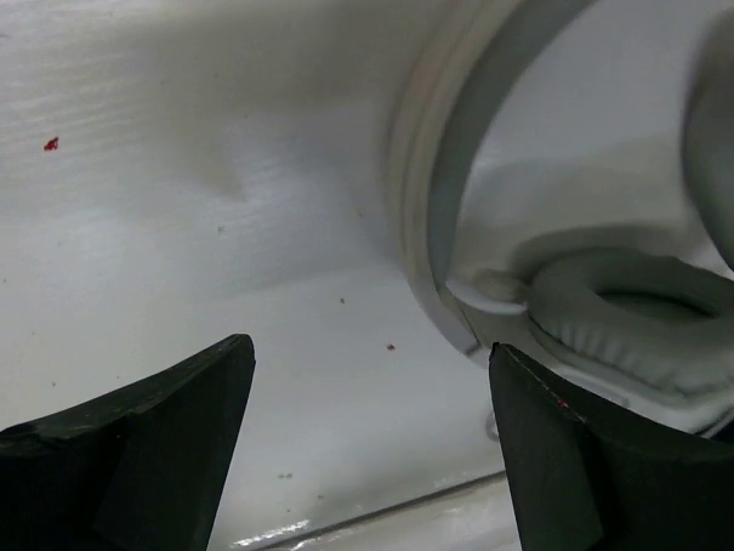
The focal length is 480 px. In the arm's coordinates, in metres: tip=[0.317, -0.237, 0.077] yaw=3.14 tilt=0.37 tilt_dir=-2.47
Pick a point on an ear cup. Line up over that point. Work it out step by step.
Ear cup: pixel (672, 327)
Going straight down, the gripper lands at: (330, 245)
Error right in the picture ≈ 0.118 m
Error up in the picture ≈ -0.016 m
Picture right, in the arm's axes = (cos(yaw), sin(yaw)) = (cos(3.14), sin(3.14)) = (-1.000, 0.002)
Picture up, in the arm's axes = (-sin(yaw), cos(yaw)) = (-0.002, -1.000)
Move = error right · picture right + error up · picture up = 0.118 · (-1.000, 0.002) + (-0.016) · (-0.002, -1.000) = (-0.118, 0.016) m
New position = tip + move = (0.317, -0.237) + (-0.118, 0.016) = (0.199, -0.221) m
Length of the move = √((-0.118)² + 0.016²) = 0.119 m
Lined up to begin with (within 0.02 m)? 0.119 ≥ 0.02, so no
